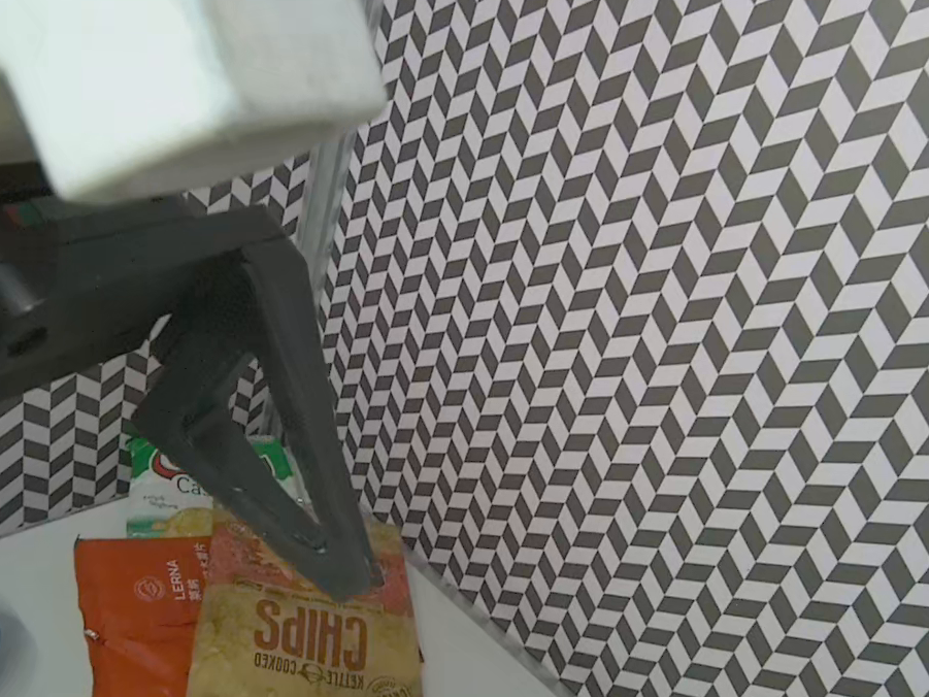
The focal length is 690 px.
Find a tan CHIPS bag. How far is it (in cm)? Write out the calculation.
Position in the image: (306, 665)
Edges: (199, 624), (418, 649)
Size in pixels = √((418 - 199)² + (649 - 624)²) = 220 px
True size ≈ 20.6 cm
Depth = focal length · true size / size in pixels = 690 · 20.6 / 220 = 64.6 cm
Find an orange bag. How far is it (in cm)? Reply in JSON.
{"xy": [141, 579], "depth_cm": 64.0}
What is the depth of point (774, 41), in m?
0.489
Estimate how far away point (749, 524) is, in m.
0.561
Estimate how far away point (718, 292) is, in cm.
54.3
